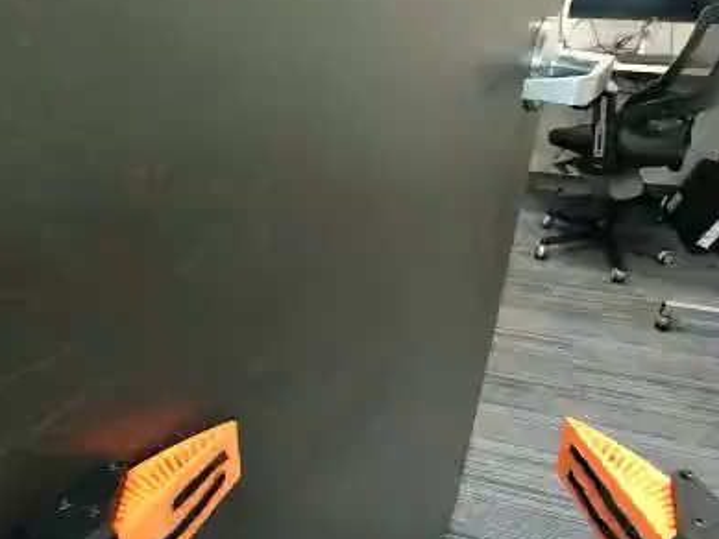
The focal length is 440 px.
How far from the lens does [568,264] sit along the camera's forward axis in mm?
2085

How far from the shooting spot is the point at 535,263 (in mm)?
2106

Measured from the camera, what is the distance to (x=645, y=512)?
4.37 inches

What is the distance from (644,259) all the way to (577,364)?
3.201ft

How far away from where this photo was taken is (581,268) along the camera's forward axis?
2.05 metres

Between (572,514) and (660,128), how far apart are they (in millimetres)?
1558

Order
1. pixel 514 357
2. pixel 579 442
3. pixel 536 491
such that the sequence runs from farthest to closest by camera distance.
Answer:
pixel 514 357 > pixel 536 491 > pixel 579 442

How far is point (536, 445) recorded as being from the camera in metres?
1.19

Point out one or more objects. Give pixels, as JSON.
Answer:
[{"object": "silver handle", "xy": [568, 76]}]

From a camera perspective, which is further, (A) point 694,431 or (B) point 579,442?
(A) point 694,431

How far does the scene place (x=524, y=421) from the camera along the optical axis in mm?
1270

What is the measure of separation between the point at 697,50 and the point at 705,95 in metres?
0.17

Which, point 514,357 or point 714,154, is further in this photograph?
point 714,154

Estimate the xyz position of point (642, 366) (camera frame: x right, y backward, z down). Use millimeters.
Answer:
(1001, -1466, 339)

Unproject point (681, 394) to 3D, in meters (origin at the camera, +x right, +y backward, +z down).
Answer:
(1.064, -1.347, 0.407)

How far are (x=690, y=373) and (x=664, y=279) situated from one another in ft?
2.18

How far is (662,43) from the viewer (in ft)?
7.68

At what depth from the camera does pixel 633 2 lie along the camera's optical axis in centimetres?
223.0
